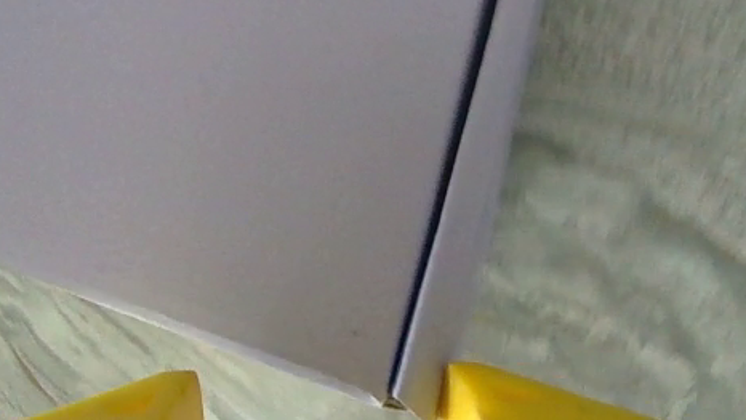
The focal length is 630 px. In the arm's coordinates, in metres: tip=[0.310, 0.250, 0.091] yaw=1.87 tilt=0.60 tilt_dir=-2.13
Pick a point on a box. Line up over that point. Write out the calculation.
Box: pixel (172, 47)
Where the gripper would land: (344, 377)
Error right in the picture ≈ -0.035 m
Error up in the picture ≈ 0.058 m
Picture right, in the arm's axes = (cos(yaw), sin(yaw)) = (cos(1.87), sin(1.87)) = (-0.295, 0.956)
Picture up, in the arm's axes = (-sin(yaw), cos(yaw)) = (-0.956, -0.295)
Move = error right * picture right + error up * picture up = -0.035 * (-0.295, 0.956) + 0.058 * (-0.956, -0.295) = (-0.045, -0.051) m
Goal = tip + move = (0.310, 0.250) + (-0.045, -0.051) = (0.265, 0.199) m
Length of the move = sqrt((-0.045)^2 + (-0.051)^2) = 0.068 m
Lined up before the move (within 0.02 m)? 0.068 >= 0.02, so no
